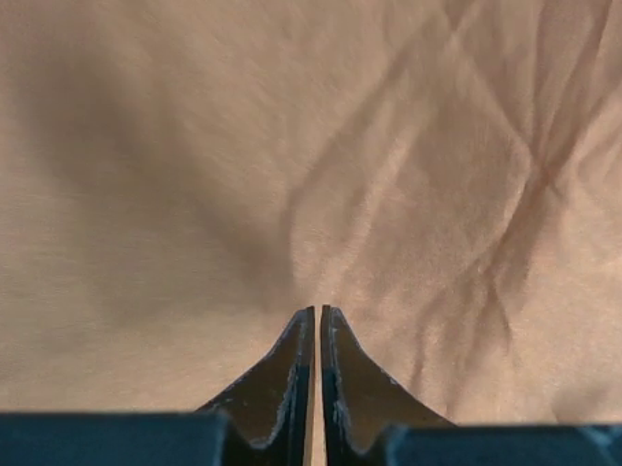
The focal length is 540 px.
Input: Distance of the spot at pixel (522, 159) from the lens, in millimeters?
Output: 190 millimeters
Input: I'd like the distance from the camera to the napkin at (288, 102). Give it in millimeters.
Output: 149 millimeters
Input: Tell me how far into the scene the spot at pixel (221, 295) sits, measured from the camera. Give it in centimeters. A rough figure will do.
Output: 16 centimeters
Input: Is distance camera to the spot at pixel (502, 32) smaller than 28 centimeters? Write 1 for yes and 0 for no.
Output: 1
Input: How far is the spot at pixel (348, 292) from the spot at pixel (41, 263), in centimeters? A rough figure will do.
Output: 9 centimeters
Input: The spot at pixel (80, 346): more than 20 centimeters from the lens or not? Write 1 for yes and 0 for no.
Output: 0
